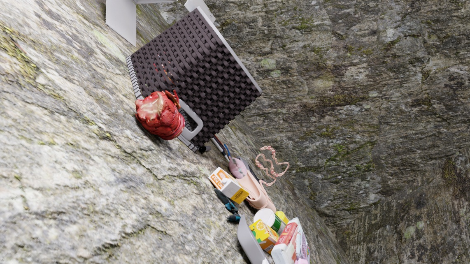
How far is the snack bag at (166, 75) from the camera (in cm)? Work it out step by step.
Edges: (155, 54), (180, 92)
Physical size ≈ 14.9 cm
Size in the image = √((180 − 155)² + (92 − 54)²) = 45 px
Focal length ≈ 380 px
Distance = focal length × physical size ÷ size in the image = 380 × 14.9 ÷ 45 = 125.8 cm
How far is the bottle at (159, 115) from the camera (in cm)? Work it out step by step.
Edges: (165, 90), (165, 140)
Physical size ≈ 10.5 cm
Size in the image = 140 − 90 = 50 px
Distance = focal length × physical size ÷ size in the image = 380 × 10.5 ÷ 50 = 79.8 cm
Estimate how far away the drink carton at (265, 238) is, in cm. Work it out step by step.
Edges: (250, 224), (273, 247)
Physical size ≈ 8.7 cm
Size in the image = √((273 − 250)² + (247 − 224)²) = 33 px
Distance = focal length × physical size ÷ size in the image = 380 × 8.7 ÷ 33 = 100.2 cm
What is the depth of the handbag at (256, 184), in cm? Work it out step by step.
Edges: (270, 146), (252, 207)
Physical size ≈ 20.0 cm
Size in the image = √((270 − 252)² + (207 − 146)²) = 64 px
Distance = focal length × physical size ÷ size in the image = 380 × 20.0 ÷ 64 = 118.8 cm
